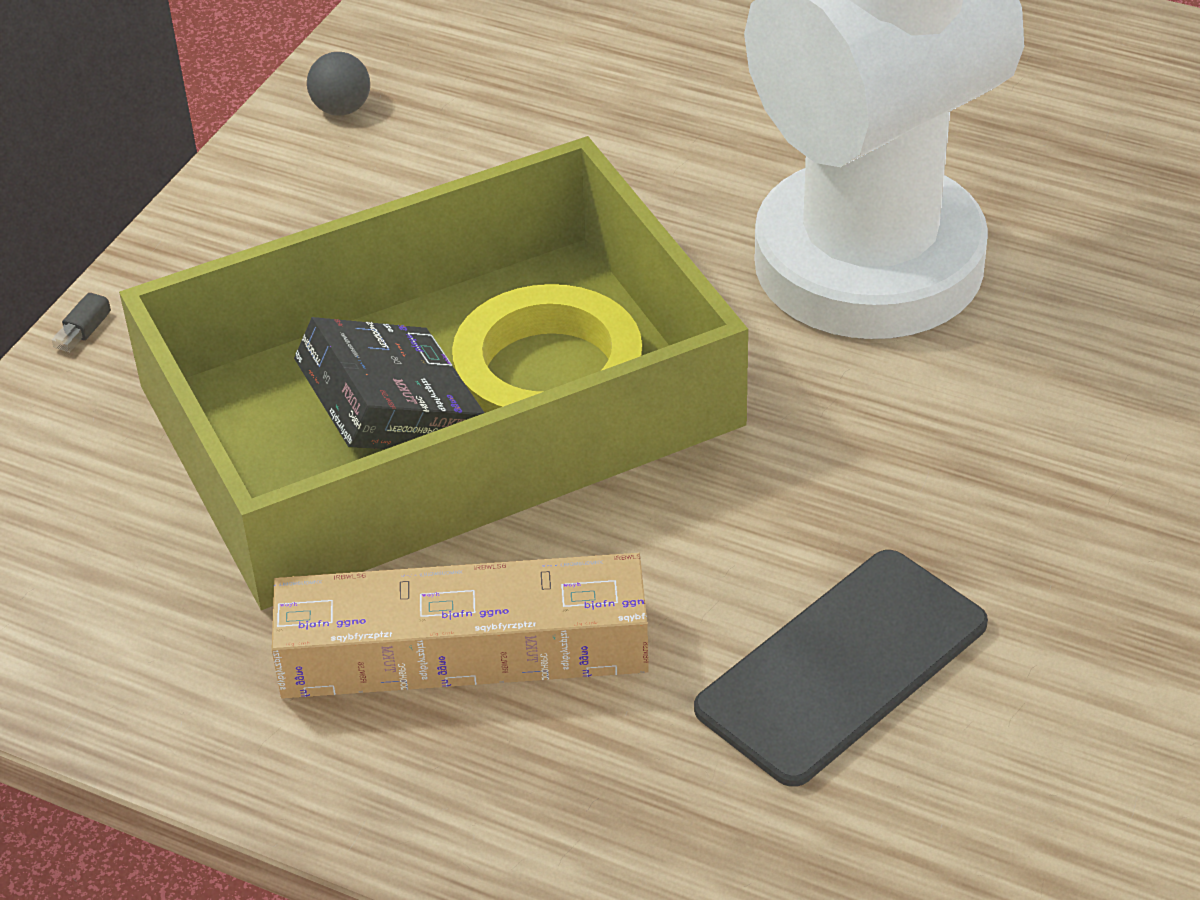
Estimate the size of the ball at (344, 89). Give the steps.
Actual size: about 4.1 cm
Edge pixels: (316, 60), (360, 105)
Apparent size = sqrt((360 - 316)^2 + (105 - 60)^2) = 63 px
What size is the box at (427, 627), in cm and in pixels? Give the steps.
Actual size: about 19.1 cm
Edge pixels: (272, 638), (645, 612)
Apparent size = sqrt((645 - 272)^2 + (638 - 612)^2) = 374 px
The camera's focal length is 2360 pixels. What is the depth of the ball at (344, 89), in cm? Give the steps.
Depth = focal length * actual size / apparent size = 2360 * 4.1 / 63 = 153.6 cm
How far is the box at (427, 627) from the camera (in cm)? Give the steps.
Depth = focal length * actual size / apparent size = 2360 * 19.1 / 374 = 120.5 cm
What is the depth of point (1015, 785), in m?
1.178
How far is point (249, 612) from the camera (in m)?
1.275
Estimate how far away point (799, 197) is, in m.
1.455
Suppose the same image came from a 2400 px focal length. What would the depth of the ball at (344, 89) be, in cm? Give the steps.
Depth = focal length * actual size / apparent size = 2400 * 4.1 / 63 = 156.2 cm
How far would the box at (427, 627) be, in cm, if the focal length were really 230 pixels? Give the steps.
Depth = focal length * actual size / apparent size = 230 * 19.1 / 374 = 11.7 cm
